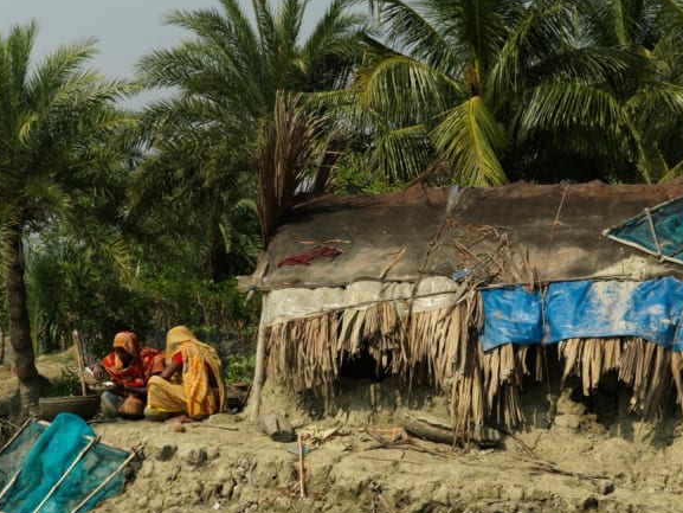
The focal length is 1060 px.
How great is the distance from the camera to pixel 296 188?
12.7 m

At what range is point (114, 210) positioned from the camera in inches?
717

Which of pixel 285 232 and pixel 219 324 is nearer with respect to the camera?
pixel 285 232

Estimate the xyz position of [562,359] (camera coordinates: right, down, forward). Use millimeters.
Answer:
(2010, 946, 9973)

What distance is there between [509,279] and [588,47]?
1050cm

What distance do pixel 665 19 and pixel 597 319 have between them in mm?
15743

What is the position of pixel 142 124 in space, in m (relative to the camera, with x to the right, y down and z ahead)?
(-4.13, -2.73, 21.82)

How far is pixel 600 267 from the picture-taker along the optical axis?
10381mm

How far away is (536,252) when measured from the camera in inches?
422

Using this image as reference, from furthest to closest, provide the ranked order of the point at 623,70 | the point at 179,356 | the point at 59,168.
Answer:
the point at 623,70 > the point at 59,168 > the point at 179,356

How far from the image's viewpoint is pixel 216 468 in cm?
1014

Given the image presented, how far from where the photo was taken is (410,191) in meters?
12.3

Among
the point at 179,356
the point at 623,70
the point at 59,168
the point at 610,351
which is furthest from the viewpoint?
the point at 623,70

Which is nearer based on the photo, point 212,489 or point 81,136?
point 212,489

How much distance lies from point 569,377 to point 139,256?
1099 centimetres

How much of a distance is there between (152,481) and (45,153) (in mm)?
8313

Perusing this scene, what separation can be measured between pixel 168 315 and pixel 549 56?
9.57 m

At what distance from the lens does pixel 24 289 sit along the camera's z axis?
57.2 ft

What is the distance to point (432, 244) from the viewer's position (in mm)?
11147

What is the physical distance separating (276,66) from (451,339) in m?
12.3

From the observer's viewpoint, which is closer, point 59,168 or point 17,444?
point 17,444

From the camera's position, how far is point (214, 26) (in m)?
21.9

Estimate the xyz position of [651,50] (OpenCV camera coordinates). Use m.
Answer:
(6.82, -4.56, 24.45)
